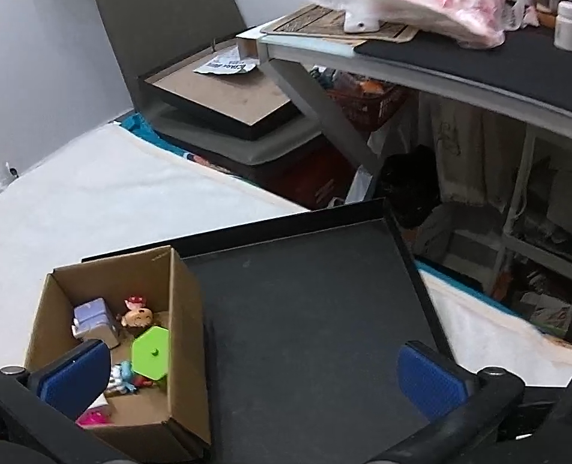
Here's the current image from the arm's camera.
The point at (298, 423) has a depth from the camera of 38.8 cm.
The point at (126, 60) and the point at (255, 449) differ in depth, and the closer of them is the point at (255, 449).
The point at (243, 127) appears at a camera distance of 78.3 cm.
